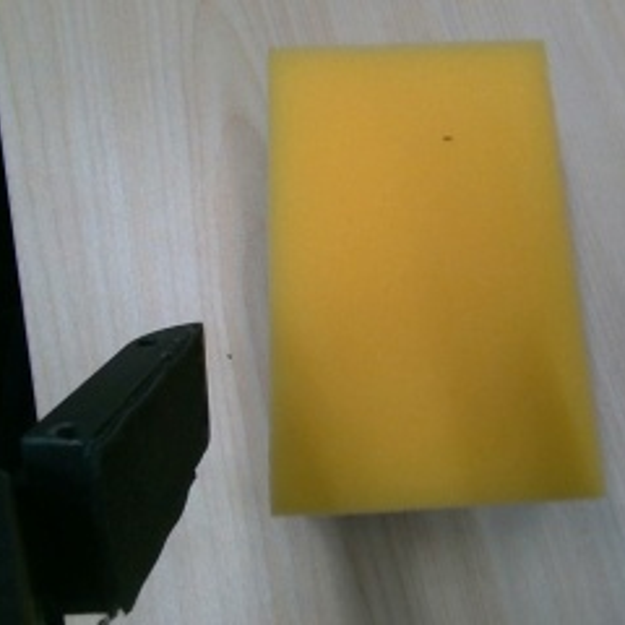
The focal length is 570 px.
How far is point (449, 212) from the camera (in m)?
0.130
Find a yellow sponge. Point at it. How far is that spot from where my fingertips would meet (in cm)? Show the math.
Where the fingertips would meet: at (411, 345), depth ≈ 11.2 cm
Yellow sponge: at (433, 404), depth ≈ 12.1 cm
Forward = object depth − fingertip depth = 12.1 − 11.2 = 0.9 cm
Right of the fingertips ≈ 0.5 cm
Down from the fingertips ≈ 1.3 cm
Distance = √(forward² + right² + down²) = √(0.9² + 0.5² + 1.3²) = 1.7 cm
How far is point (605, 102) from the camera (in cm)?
17.6
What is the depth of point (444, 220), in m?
0.130
